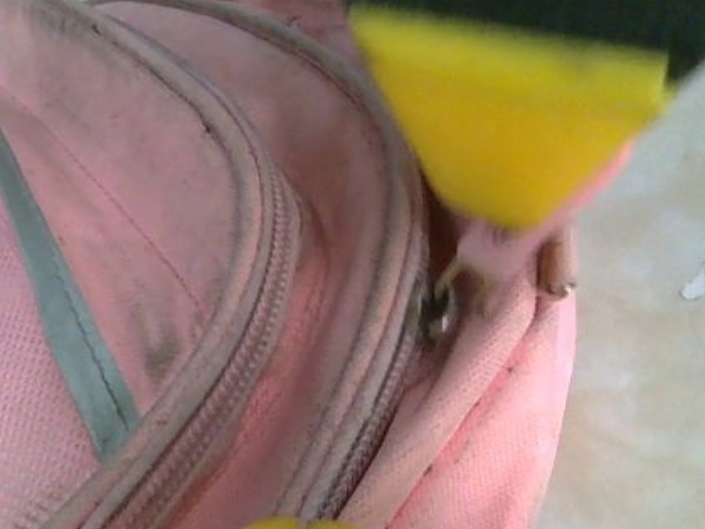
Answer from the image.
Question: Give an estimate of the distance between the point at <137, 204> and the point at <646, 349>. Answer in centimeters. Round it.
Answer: 13 cm.

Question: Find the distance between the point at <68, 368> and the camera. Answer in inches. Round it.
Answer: 4 in.

